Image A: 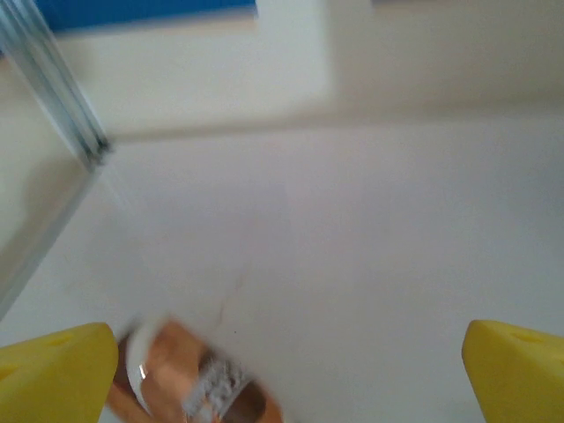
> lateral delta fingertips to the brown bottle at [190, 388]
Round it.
left by 2 in
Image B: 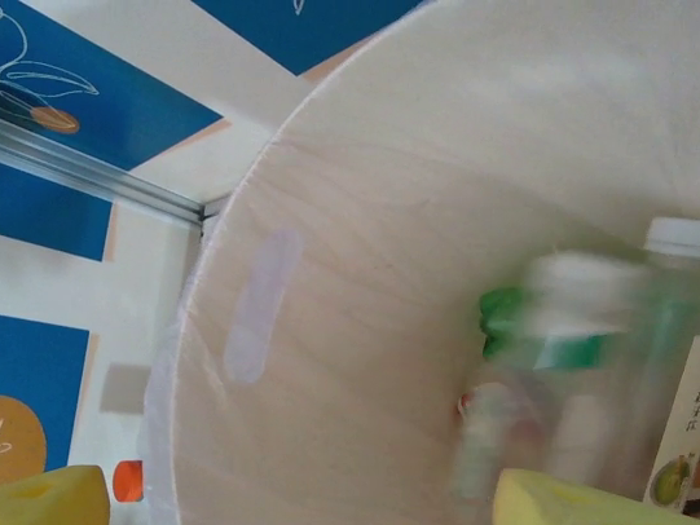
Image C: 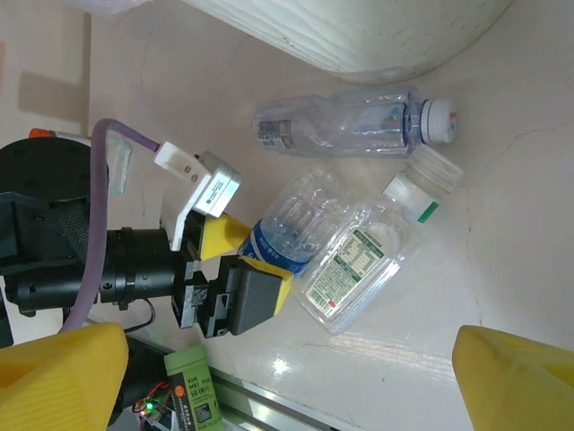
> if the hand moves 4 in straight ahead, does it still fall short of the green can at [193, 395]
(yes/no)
yes
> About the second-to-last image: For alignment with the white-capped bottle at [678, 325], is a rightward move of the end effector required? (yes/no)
yes
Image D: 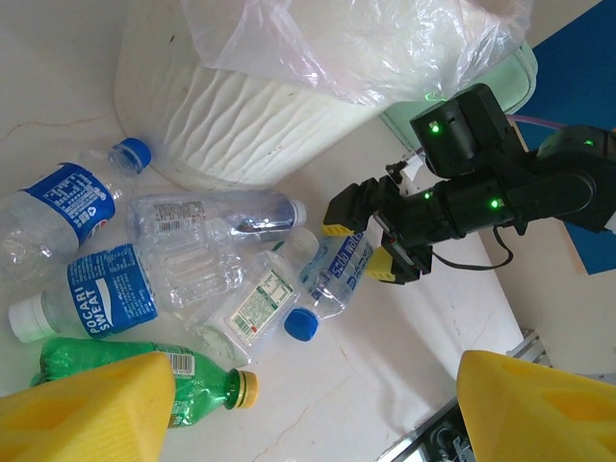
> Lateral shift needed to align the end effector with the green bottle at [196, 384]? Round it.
left by 3 in
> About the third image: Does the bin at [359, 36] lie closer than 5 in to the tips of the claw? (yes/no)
no
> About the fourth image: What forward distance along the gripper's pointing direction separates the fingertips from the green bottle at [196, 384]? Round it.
5 in
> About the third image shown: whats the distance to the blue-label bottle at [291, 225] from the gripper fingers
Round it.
8 in
